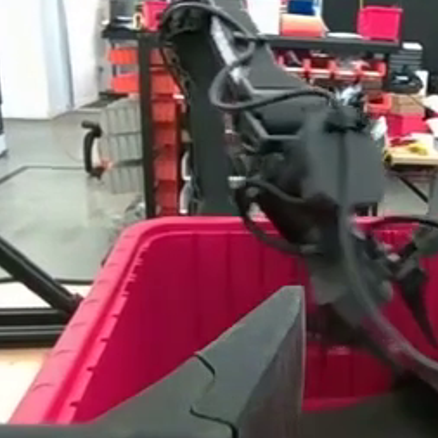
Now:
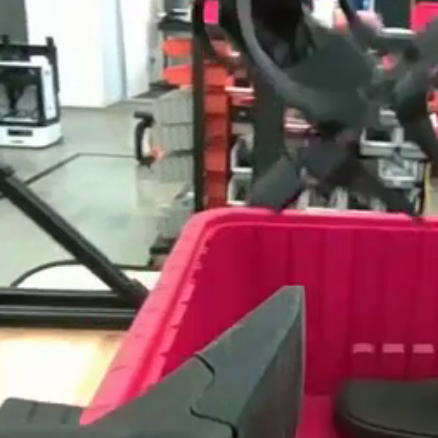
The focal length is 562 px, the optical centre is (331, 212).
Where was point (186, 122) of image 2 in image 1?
[134, 131]
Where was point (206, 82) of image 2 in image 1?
[154, 90]
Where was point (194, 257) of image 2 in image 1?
[128, 269]
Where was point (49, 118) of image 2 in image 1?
out of view
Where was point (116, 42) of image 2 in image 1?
[61, 51]
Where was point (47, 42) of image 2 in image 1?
out of view
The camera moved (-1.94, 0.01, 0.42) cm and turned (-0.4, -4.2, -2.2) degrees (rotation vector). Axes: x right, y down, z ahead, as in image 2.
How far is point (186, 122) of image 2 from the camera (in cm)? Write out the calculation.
In image 1: (134, 131)
Lens distortion: small
Corrected for the turn = (134, 131) rotated by (0.4, 4.2, 2.2) degrees = (182, 122)
Shift in x = 182 − 186 = -4 px, too small to triangulate
Depth by eye ≈ 263.6 cm
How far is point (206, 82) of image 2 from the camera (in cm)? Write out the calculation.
In image 1: (154, 90)
Lens distortion: small
Corrected for the turn = (154, 90) rotated by (0.4, 4.2, 2.2) degrees = (203, 83)
Shift in x = 203 − 206 = -3 px, too small to triangulate
Depth by eye ≈ 246.2 cm
